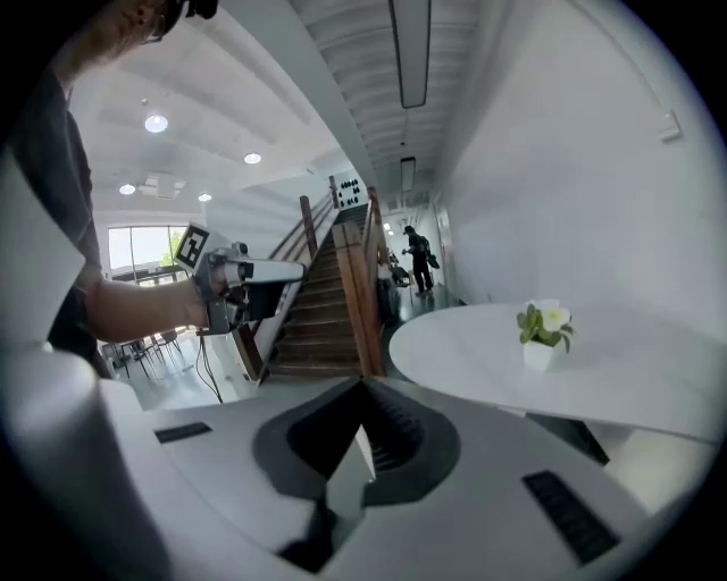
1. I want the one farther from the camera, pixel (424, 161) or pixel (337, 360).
pixel (424, 161)
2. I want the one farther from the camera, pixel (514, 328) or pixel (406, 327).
pixel (406, 327)
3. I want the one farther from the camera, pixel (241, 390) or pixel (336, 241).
pixel (241, 390)
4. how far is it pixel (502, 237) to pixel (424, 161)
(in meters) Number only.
2.21
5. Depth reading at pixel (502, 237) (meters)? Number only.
1.30
